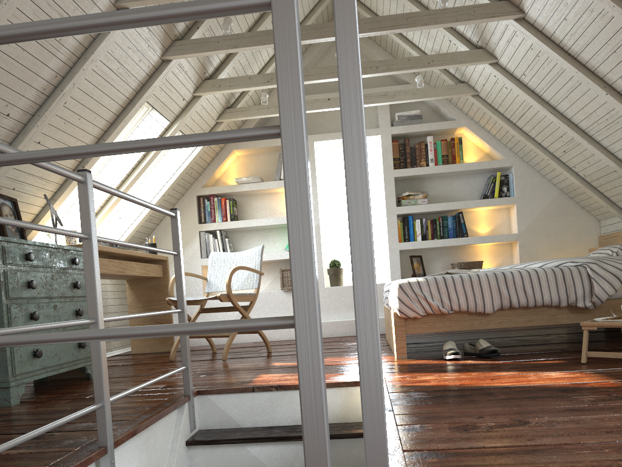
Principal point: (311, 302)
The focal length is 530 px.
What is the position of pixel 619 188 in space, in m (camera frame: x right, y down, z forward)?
(2.25, -0.84, 3.89)

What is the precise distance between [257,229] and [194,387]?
2.80 meters

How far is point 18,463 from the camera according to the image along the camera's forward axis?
1.48 m

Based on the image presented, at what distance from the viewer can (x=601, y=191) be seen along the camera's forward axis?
4136 mm

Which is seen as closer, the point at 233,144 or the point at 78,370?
the point at 78,370

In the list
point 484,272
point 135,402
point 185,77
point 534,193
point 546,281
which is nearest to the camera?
point 135,402

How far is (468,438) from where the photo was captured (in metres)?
1.40

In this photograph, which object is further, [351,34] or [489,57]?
[489,57]

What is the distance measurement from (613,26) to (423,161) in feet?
7.33

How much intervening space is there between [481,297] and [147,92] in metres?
2.33

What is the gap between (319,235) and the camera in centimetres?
486

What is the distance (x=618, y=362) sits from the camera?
2.42 meters

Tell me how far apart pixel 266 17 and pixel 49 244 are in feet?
7.35

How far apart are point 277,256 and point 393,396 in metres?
3.04

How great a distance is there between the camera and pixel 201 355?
403 centimetres

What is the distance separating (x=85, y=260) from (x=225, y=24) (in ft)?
7.21

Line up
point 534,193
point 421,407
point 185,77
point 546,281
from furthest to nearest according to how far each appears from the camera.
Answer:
point 534,193 > point 185,77 > point 546,281 > point 421,407

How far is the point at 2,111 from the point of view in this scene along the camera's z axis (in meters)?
2.52

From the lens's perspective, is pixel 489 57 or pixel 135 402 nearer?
pixel 135 402

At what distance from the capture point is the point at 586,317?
2.92 meters

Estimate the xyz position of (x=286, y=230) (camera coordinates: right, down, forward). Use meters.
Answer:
(-0.23, -0.69, 5.09)

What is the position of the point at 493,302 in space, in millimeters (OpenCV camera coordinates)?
(993, -3, 2907)

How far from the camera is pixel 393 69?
3647 millimetres
